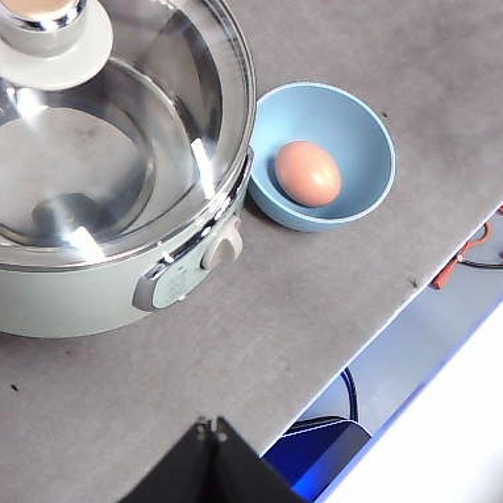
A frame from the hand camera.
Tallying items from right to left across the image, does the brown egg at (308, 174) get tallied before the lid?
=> yes
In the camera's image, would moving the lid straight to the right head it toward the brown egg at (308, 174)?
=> yes
